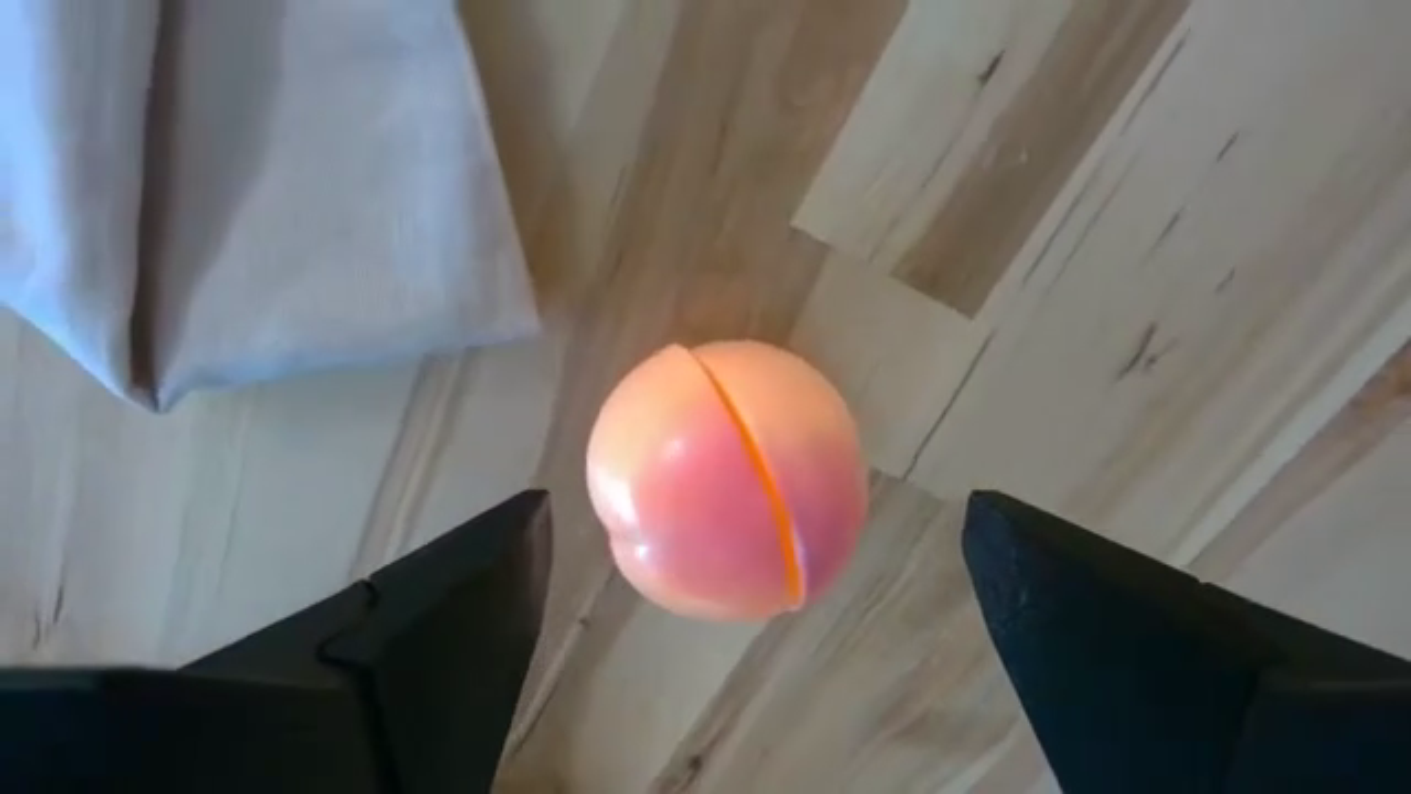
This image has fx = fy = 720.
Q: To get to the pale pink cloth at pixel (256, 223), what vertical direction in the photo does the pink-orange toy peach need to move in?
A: up
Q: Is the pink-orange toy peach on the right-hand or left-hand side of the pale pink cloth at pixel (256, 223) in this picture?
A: right
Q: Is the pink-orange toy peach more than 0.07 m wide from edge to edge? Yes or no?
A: no
